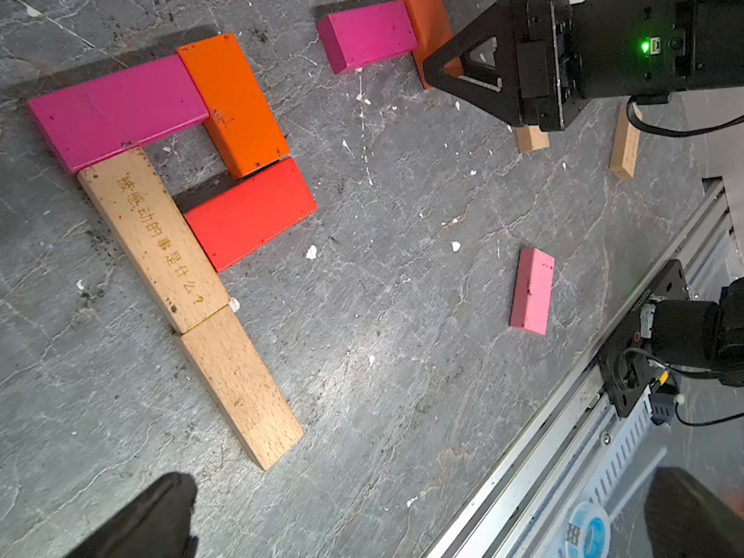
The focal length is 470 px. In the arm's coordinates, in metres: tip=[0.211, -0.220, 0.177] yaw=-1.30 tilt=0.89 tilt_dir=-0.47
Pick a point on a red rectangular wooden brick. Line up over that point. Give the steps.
Red rectangular wooden brick: at (240, 218)
Going straight down, the gripper lands at: (208, 400)
Offset right in the image ≈ 0.007 m
Offset up in the image ≈ 0.078 m
Image right, in the arm's axes = (cos(yaw), sin(yaw)) = (cos(-1.30), sin(-1.30)) = (0.267, -0.964)
Image up, in the arm's axes = (-sin(yaw), cos(yaw)) = (0.964, 0.267)
Move = offset right * image right + offset up * image up = 0.007 * (0.267, -0.964) + 0.078 * (0.964, 0.267) = (0.077, 0.014) m
New position = tip + move = (0.211, -0.220) + (0.077, 0.014) = (0.288, -0.206) m
Distance to move = sqrt(0.077^2 + 0.014^2) = 0.078 m
Lined up already (within 0.02 m)? 0.078 >= 0.02, so no
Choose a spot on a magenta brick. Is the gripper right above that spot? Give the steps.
Magenta brick: at (105, 116)
Going straight down, the gripper lands at: (208, 400)
Offset right in the image ≈ -0.048 m
Offset up in the image ≈ 0.110 m
Image right, in the arm's axes = (cos(yaw), sin(yaw)) = (cos(-1.30), sin(-1.30)) = (0.267, -0.964)
Image up, in the arm's axes = (-sin(yaw), cos(yaw)) = (0.964, 0.267)
Move = offset right * image right + offset up * image up = -0.048 * (0.267, -0.964) + 0.110 * (0.964, 0.267) = (0.093, 0.076) m
New position = tip + move = (0.211, -0.220) + (0.093, 0.076) = (0.304, -0.144) m
Distance to move = sqrt(0.093^2 + 0.076^2) = 0.120 m
Lined up (within 0.02 m)? 0.120 >= 0.02, so no
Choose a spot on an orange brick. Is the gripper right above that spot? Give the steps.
Orange brick: at (245, 133)
Going straight down, the gripper lands at: (208, 400)
Offset right in the image ≈ 0.006 m
Offset up in the image ≈ 0.117 m
Image right, in the arm's axes = (cos(yaw), sin(yaw)) = (cos(-1.30), sin(-1.30)) = (0.267, -0.964)
Image up, in the arm's axes = (-sin(yaw), cos(yaw)) = (0.964, 0.267)
Move = offset right * image right + offset up * image up = 0.006 * (0.267, -0.964) + 0.117 * (0.964, 0.267) = (0.114, 0.025) m
New position = tip + move = (0.211, -0.220) + (0.114, 0.025) = (0.325, -0.195) m
Distance to move = sqrt(0.114^2 + 0.025^2) = 0.117 m
Lined up (within 0.02 m)? 0.117 >= 0.02, so no
